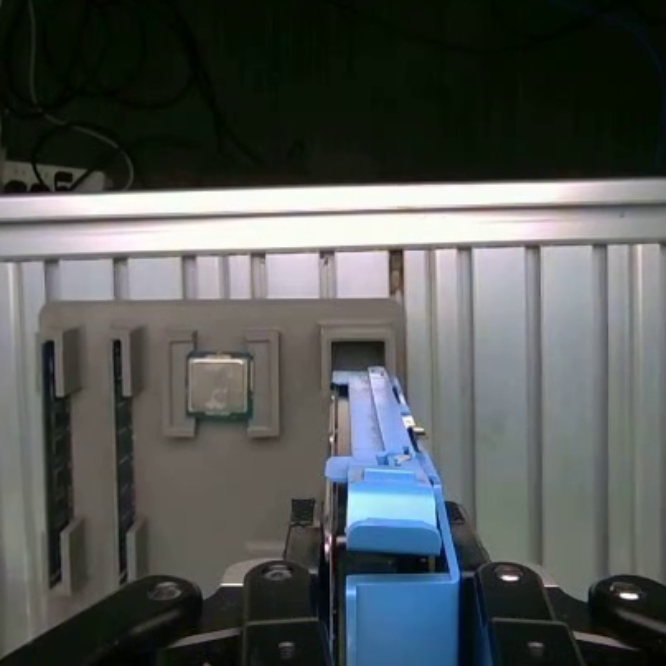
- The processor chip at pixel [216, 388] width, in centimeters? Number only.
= 3.6
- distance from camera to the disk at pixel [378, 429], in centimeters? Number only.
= 17.7
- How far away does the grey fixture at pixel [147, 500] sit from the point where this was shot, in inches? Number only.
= 14.7
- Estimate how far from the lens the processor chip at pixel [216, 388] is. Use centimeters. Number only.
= 35.9
